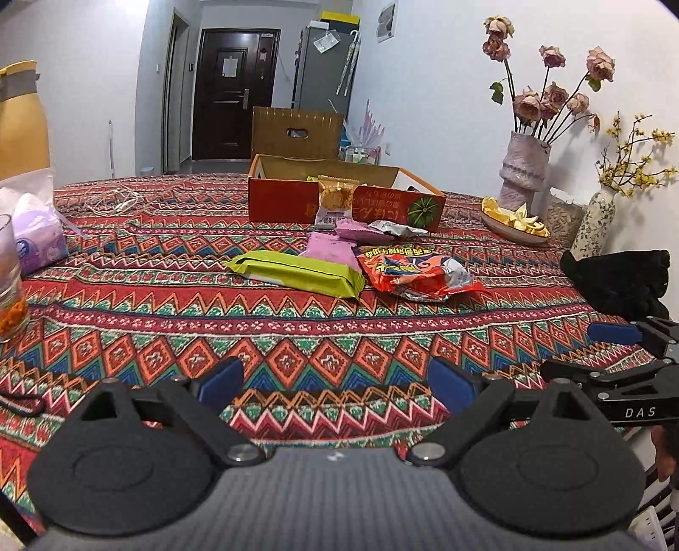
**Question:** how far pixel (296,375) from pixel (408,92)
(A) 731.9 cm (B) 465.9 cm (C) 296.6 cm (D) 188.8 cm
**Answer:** D

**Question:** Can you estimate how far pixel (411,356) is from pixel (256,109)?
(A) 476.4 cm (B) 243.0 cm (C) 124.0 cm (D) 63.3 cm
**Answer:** C

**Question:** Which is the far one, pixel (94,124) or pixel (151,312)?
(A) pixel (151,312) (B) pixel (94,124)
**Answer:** B

